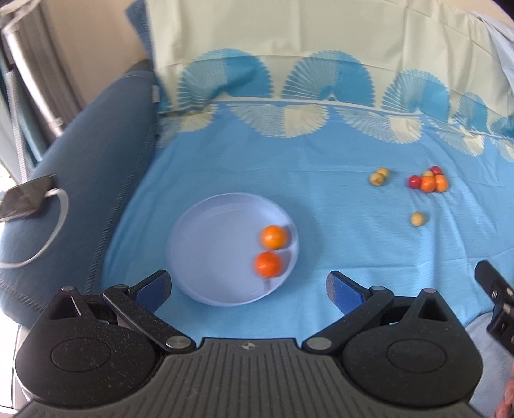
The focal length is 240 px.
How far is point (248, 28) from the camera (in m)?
0.46
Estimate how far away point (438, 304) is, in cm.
7.1
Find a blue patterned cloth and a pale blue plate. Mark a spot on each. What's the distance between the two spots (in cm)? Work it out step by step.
Blue patterned cloth: at (321, 199), depth ≈ 41.3 cm
Pale blue plate: at (205, 257), depth ≈ 35.6 cm
Offset across the image ≈ 21.4 cm
Depth offset = 41.3 - 35.6 = 5.7 cm
Total distance = √(offset across the image² + depth offset²) = √(21.4² + 5.7²) = 22.1 cm
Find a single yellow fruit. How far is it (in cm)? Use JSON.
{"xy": [417, 219], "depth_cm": 35.0}
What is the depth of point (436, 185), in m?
0.39
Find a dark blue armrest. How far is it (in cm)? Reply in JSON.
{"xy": [80, 179], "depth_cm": 31.4}
